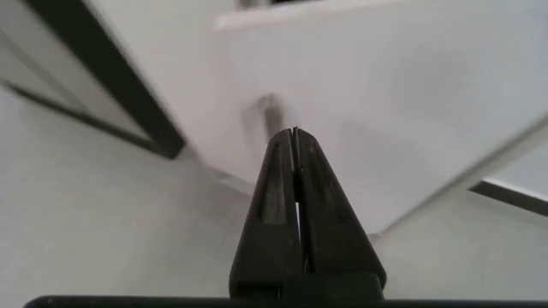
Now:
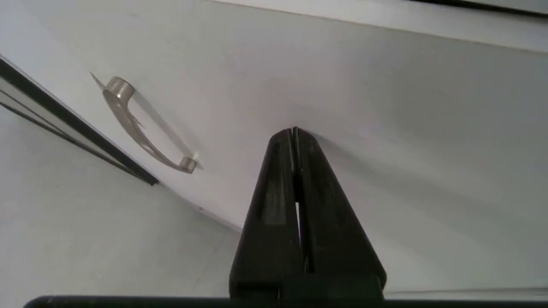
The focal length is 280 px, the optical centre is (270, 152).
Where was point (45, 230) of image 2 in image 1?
[72, 206]
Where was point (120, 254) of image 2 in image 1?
[148, 223]
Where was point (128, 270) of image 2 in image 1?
[157, 236]
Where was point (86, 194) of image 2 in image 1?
[108, 172]
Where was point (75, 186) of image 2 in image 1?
[97, 165]
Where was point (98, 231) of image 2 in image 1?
[125, 204]
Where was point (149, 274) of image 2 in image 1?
[178, 238]
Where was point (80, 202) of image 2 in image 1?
[103, 179]
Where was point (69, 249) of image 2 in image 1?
[98, 221]
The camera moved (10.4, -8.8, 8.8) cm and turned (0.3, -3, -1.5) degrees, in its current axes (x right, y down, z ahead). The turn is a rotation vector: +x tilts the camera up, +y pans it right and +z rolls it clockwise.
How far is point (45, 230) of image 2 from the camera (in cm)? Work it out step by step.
Same point in image 1: (72, 206)
Lens distortion: small
With the camera's turn undone = (72, 206) rotated by (-0.3, 3, 1.5) degrees = (92, 201)
Parallax in x = 92 - 45 = 47 px
Pixels from centre = 92 - 270 = -178 px
Depth = (focal length · move right - pixels from centre · move ahead) / parallax = (280 · 10.4 - (-178) · 8.8) / 47 = (2912 - (-1566.4)) / 47 = 4478.4 / 47 = 95.3 cm
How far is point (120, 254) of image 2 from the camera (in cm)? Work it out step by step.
Same point in image 1: (148, 223)
Lens distortion: small
With the camera's turn undone = (148, 223) rotated by (-0.3, 3, 1.5) degrees = (163, 220)
Parallax in x = 163 - 120 = 43 px
Pixels from centre = 163 - 270 = -107 px
Depth = (focal length · move right - pixels from centre · move ahead) / parallax = (280 · 10.4 - (-107) · 8.8) / 43 = (2912 - (-941.6)) / 43 = 3853.6 / 43 = 89.6 cm
